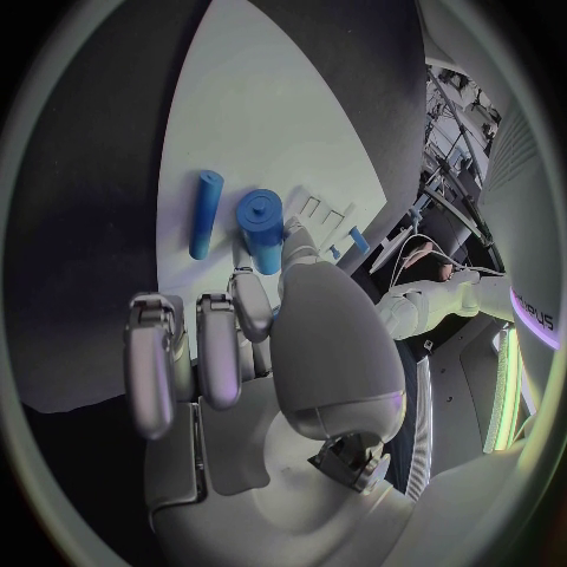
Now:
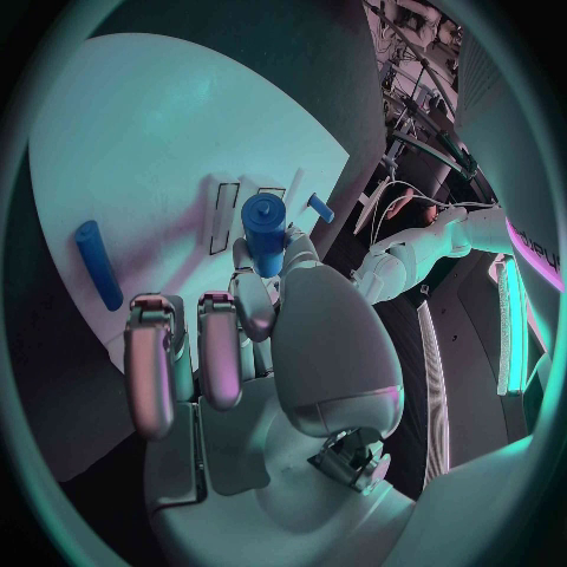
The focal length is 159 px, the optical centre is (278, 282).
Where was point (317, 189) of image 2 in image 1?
[358, 223]
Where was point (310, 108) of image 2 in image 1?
[372, 158]
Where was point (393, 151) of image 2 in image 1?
[420, 204]
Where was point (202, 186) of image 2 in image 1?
[295, 191]
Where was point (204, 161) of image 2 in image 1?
[304, 173]
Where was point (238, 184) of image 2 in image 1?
[319, 201]
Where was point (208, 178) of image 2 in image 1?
[300, 187]
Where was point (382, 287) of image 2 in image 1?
[396, 325]
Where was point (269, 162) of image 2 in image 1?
[337, 191]
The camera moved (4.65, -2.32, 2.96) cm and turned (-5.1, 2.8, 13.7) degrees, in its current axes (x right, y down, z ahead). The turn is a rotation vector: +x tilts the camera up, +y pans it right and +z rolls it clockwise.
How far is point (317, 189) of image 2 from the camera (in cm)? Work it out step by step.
In image 1: (358, 223)
Lens distortion: too large to triangulate
Estimated depth ≈ 23.6 cm
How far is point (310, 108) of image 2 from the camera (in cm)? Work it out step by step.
In image 1: (372, 158)
Lens distortion: too large to triangulate
Estimated depth ≈ 12.4 cm
